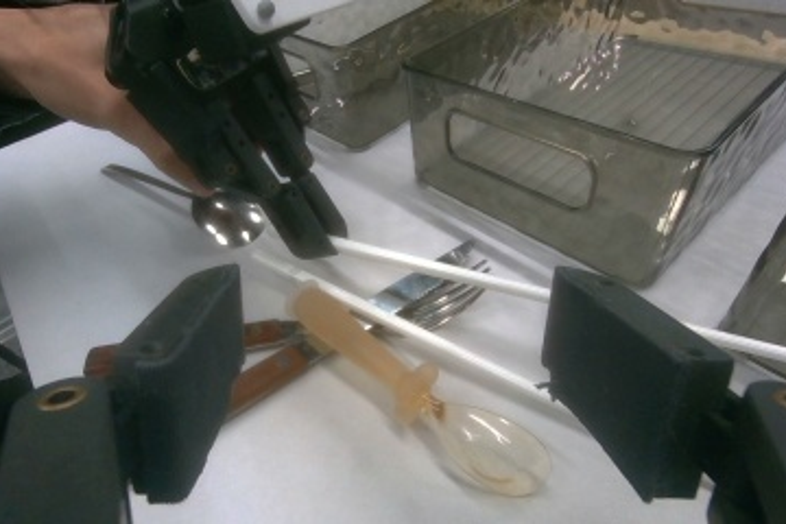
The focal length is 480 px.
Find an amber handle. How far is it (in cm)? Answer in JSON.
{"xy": [269, 376], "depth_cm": 20.8}
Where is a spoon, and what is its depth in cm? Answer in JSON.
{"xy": [494, 450], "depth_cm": 17.8}
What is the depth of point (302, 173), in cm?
23.9
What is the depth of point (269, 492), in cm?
18.4
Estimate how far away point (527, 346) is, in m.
0.211
